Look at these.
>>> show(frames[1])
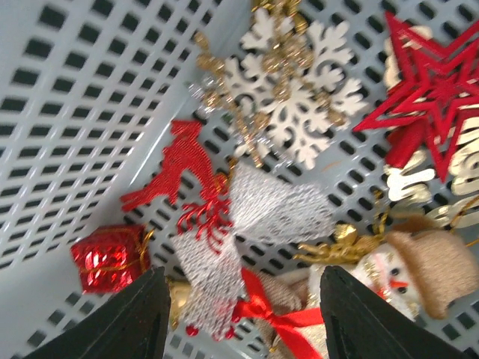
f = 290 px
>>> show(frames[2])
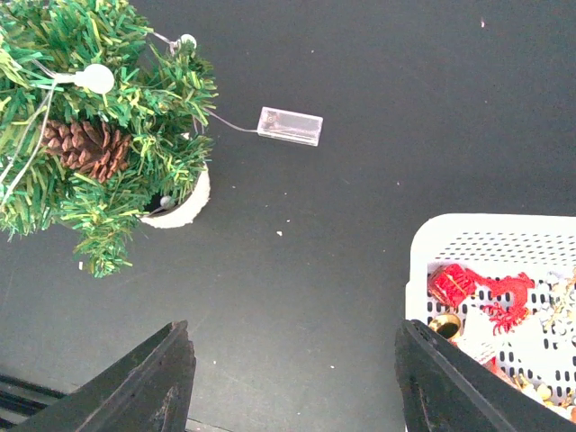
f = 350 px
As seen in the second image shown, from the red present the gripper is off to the left.
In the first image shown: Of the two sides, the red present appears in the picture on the left.
